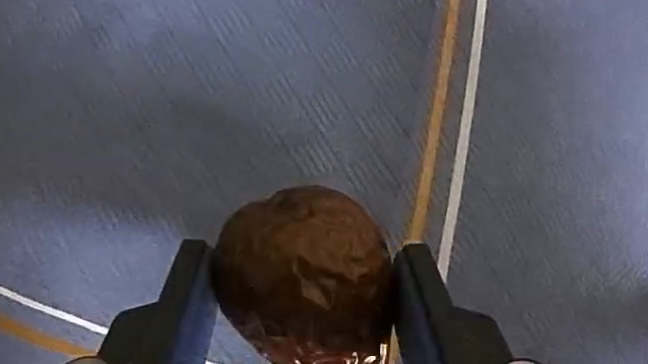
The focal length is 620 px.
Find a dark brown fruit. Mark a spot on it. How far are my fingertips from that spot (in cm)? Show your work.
Where the fingertips would meet: at (294, 254), depth ≈ 13.1 cm
Dark brown fruit: at (300, 260), depth ≈ 10.9 cm
Forward = object depth − fingertip depth = 10.9 − 13.1 = -2.2 cm
Right of the fingertips ≈ 0.1 cm
Down from the fingertips ≈ -0.5 cm
Straight-line distance = √(forward² + right² + down²) = √((-2.2)² + 0.1² + (-0.5)²) = 2.3 cm
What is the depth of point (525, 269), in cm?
16.8
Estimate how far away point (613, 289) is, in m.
0.171
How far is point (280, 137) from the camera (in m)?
0.167
